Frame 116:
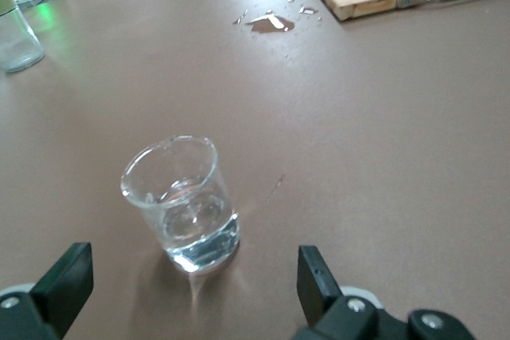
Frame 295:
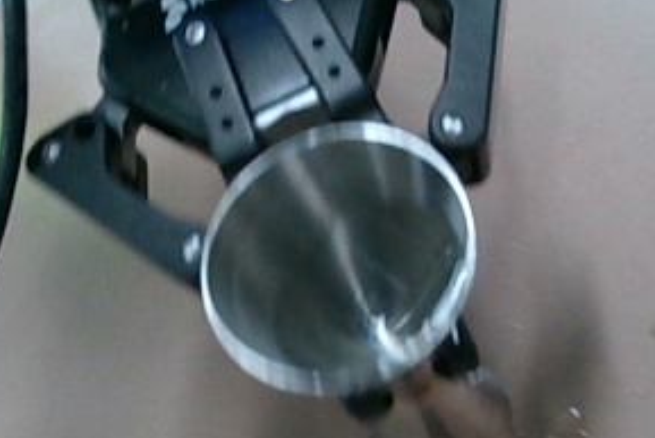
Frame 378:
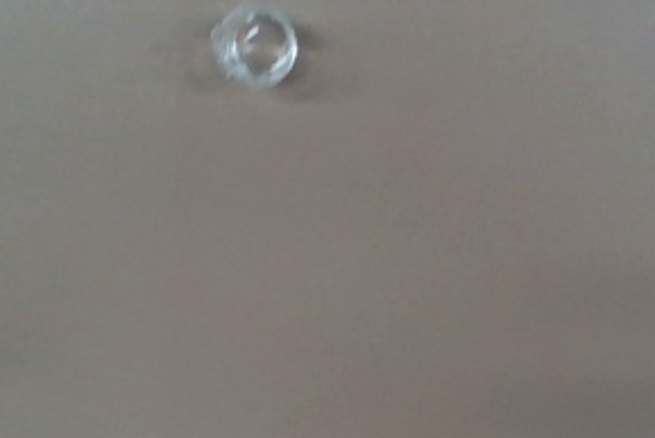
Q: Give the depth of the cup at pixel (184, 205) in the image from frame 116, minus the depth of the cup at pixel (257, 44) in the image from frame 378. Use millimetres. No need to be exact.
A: -430
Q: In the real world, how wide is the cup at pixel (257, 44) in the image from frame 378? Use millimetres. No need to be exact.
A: 58
